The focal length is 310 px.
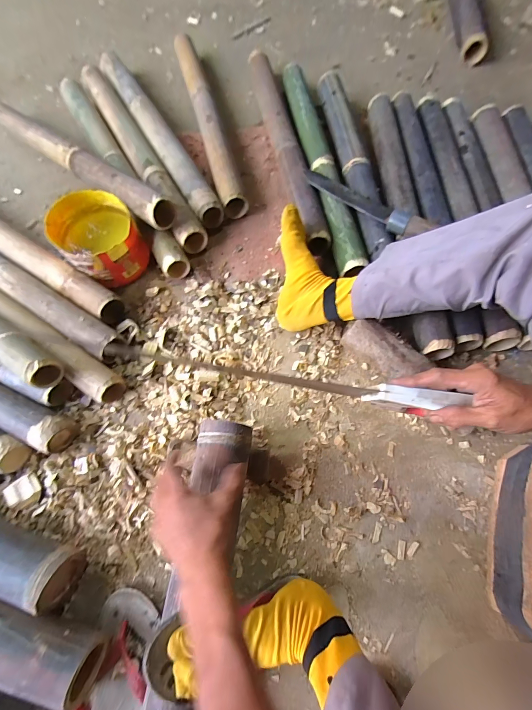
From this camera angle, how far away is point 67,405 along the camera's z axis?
21.26 inches

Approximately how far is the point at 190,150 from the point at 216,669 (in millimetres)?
940

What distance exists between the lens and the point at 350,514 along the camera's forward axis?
0.46m

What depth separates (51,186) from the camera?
2.571 feet

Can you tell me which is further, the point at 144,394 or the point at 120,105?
the point at 120,105

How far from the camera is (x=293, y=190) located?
0.65 m

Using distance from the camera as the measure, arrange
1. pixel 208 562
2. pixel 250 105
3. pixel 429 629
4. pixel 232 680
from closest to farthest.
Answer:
pixel 232 680 < pixel 208 562 < pixel 429 629 < pixel 250 105

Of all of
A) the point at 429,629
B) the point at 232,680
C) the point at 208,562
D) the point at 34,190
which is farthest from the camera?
the point at 34,190

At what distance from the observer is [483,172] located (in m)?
0.66

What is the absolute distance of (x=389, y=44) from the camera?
93.0 cm

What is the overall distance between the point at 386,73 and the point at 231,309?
82.1 centimetres

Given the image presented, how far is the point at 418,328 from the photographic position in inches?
20.94

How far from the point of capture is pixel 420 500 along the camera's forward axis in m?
0.46

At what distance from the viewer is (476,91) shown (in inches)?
32.65

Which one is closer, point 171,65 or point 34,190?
point 34,190

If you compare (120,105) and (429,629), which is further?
(120,105)

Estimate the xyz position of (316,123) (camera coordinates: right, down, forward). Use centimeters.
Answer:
(11.9, -51.3, 75.5)

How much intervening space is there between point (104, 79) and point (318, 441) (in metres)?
1.02

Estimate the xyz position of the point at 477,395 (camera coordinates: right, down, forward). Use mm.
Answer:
(210, 42, 292)

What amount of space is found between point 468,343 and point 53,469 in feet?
2.38

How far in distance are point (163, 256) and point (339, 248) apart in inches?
13.16

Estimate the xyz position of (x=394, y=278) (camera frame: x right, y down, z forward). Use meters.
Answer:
(0.194, -0.110, 0.467)

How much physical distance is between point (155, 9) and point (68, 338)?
1227 millimetres
